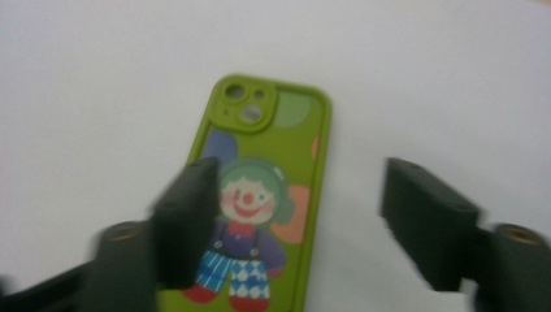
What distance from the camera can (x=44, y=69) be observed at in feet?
0.656

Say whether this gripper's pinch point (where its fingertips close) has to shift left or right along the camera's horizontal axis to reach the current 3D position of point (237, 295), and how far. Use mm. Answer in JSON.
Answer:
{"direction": "left", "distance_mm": 26}

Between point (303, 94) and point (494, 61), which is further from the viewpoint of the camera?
point (494, 61)

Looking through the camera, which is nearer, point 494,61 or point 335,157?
point 335,157

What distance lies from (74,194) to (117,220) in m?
0.032

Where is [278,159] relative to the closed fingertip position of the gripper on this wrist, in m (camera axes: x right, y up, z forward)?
(-0.007, 0.005, 0.046)

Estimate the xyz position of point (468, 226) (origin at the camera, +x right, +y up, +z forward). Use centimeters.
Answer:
(4.5, -1.7, 6.5)

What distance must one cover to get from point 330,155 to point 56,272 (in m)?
0.161

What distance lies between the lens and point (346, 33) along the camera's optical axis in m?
0.215

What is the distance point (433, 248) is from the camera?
7.1 centimetres

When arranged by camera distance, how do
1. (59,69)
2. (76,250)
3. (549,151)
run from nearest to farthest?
(76,250)
(549,151)
(59,69)

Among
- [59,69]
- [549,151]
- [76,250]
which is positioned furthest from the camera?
[59,69]

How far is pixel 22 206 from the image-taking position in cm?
16.0

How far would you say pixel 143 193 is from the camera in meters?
0.163

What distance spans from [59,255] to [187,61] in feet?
0.467

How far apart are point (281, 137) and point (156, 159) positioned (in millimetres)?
77

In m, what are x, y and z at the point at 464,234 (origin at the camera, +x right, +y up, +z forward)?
(0.044, -0.018, 0.066)

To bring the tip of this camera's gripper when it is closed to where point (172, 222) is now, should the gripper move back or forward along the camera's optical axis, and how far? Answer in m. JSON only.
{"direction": "back", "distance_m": 0.046}

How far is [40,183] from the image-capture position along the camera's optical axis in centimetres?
16.5

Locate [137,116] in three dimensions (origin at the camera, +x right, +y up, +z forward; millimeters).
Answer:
(-90, 26, 185)

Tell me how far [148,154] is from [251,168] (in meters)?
0.067

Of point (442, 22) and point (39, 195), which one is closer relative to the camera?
point (39, 195)

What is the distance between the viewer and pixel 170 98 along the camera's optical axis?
0.625 ft

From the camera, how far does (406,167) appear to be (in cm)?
8.9

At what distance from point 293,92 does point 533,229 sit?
15.3cm

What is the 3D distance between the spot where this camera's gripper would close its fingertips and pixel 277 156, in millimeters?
48

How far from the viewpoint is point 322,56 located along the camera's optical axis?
0.673 ft
